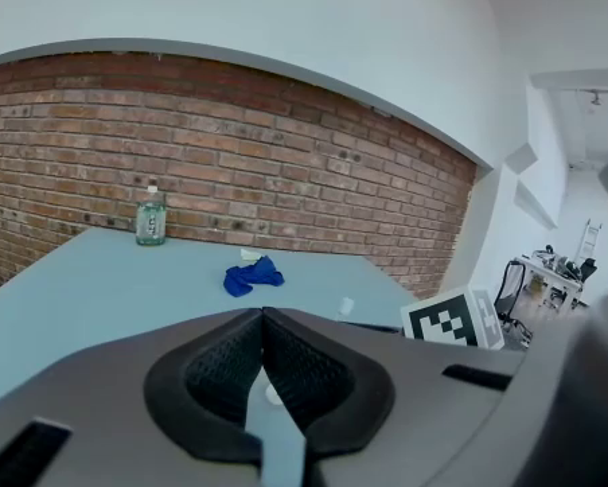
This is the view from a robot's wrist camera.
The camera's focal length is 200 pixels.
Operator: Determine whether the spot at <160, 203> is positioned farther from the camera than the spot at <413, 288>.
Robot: no
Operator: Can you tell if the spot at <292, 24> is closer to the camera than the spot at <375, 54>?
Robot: yes
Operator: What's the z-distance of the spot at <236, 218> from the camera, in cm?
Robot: 75.3 cm
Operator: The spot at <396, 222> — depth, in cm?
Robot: 107.5 cm
